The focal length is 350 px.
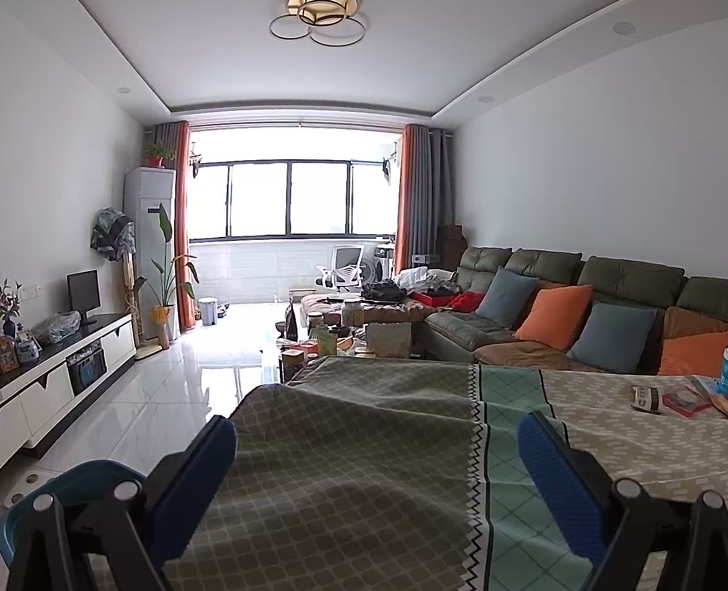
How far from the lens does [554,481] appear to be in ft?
0.240

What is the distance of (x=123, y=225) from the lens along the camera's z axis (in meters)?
2.351

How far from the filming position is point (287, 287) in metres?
4.553

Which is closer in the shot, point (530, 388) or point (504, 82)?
point (530, 388)

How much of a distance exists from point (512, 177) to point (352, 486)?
2.986 metres

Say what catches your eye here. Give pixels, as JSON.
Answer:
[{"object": "blue bin", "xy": [86, 483]}, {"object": "white TV cabinet", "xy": [48, 382]}, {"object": "cluttered coffee table", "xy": [354, 330]}]

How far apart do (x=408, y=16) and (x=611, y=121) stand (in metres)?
1.402

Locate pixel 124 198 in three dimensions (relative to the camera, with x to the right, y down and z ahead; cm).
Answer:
(-223.5, -94.2, 262.4)

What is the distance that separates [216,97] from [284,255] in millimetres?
2326

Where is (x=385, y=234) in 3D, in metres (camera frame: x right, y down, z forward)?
(0.291, -0.839, 4.799)

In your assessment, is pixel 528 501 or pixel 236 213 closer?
pixel 528 501

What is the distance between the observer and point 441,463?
9.47 inches

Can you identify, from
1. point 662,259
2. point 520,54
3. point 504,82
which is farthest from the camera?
point 504,82

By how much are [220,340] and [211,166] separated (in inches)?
104.30

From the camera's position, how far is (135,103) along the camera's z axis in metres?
2.304

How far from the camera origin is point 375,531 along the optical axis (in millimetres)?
168

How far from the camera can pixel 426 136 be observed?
138.65 inches

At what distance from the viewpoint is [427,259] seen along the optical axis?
11.303 feet
